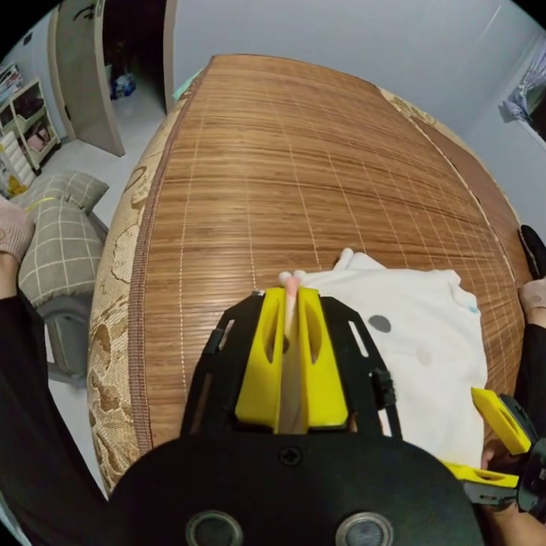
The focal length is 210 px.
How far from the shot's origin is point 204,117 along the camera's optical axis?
0.361 m

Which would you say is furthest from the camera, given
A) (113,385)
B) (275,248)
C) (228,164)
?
(228,164)

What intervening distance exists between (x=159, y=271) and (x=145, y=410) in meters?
0.141

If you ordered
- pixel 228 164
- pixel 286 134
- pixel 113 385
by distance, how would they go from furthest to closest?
pixel 286 134 → pixel 228 164 → pixel 113 385

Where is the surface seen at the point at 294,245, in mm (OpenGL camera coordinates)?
(26, 35, -256)

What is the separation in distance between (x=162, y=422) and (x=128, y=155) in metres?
1.765

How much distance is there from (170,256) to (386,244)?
30.1cm

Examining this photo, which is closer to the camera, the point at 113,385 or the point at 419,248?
the point at 113,385

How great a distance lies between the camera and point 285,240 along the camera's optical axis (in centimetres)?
25.6

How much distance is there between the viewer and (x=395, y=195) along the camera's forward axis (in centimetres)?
36.1

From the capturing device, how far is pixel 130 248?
216 millimetres

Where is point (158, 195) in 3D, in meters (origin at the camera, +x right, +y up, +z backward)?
(-0.156, 0.107, -0.252)

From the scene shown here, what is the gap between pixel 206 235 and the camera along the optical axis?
0.238 m

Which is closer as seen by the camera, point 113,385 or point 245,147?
point 113,385

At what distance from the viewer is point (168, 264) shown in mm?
213

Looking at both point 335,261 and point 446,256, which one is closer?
point 335,261

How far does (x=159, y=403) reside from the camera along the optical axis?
0.499ft

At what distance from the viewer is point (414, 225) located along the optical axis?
33.6cm

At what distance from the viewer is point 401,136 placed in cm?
55.3

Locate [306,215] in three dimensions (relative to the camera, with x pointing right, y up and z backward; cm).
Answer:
(4.5, 8.0, -28.2)

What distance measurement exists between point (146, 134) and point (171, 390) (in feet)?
6.496

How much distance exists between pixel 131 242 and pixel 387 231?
371 millimetres

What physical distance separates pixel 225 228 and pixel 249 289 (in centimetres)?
8.3
